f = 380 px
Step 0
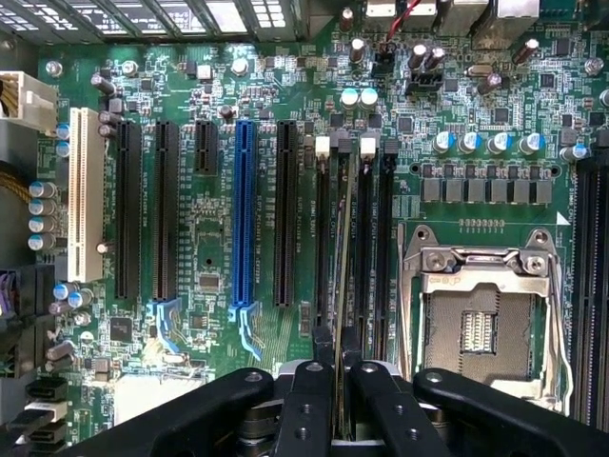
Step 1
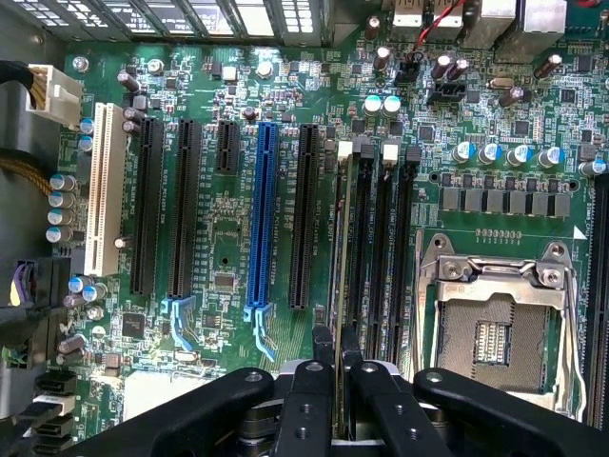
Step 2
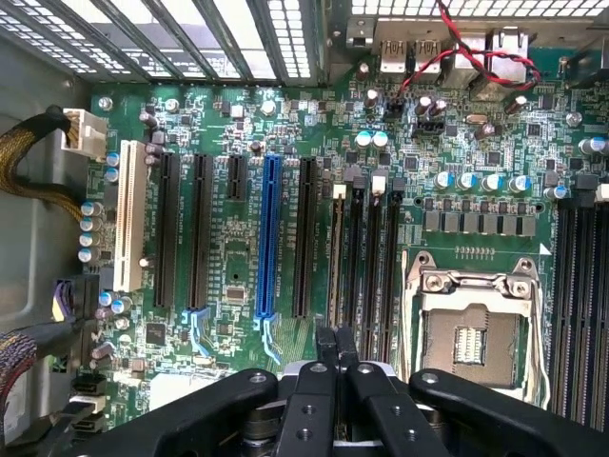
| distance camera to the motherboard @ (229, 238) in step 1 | 0.194 m. |
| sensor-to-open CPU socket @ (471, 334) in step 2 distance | 0.208 m. |
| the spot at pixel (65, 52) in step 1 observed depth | 0.200 m. |
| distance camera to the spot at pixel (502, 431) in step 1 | 0.085 m. |
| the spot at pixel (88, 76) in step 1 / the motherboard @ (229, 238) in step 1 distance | 0.116 m. |
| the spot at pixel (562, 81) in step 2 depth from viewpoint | 0.206 m. |
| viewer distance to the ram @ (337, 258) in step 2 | 0.212 m. |
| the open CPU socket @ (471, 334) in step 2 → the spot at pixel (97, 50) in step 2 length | 0.246 m. |
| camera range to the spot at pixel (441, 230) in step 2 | 0.210 m. |
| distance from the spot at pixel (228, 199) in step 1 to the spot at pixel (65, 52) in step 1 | 0.121 m. |
